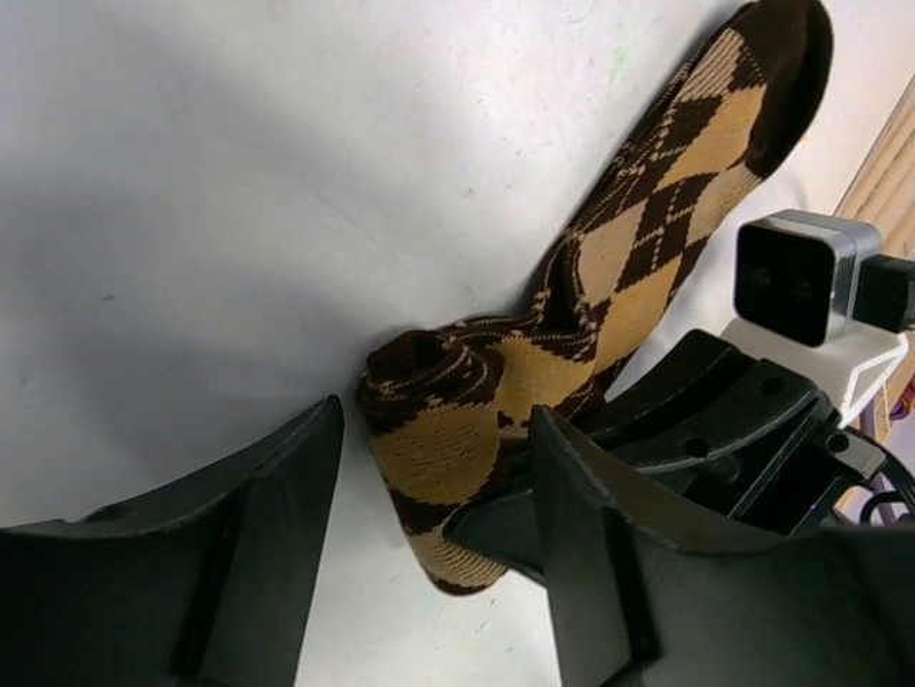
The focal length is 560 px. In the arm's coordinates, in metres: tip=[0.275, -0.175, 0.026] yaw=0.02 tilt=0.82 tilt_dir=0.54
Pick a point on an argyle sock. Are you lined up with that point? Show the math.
Argyle sock: at (446, 400)
Going straight down, the gripper lands at: (433, 413)
Gap right in the image ≈ 0.002 m
Gap up in the image ≈ 0.005 m
Image right, in the arm's axes = (cos(yaw), sin(yaw)) = (cos(0.02), sin(0.02)) = (1.000, 0.020)
Image up, in the arm's axes = (-sin(yaw), cos(yaw)) = (-0.020, 1.000)
Move = gap right · image right + gap up · image up = 0.002 · (1.000, 0.020) + 0.005 · (-0.020, 1.000) = (0.002, 0.005) m
New position = tip + move = (0.275, -0.175) + (0.002, 0.005) = (0.277, -0.170) m
Distance to move = √(0.002² + 0.005²) = 0.005 m
Lined up (within 0.02 m)? 0.005 < 0.02, so yes
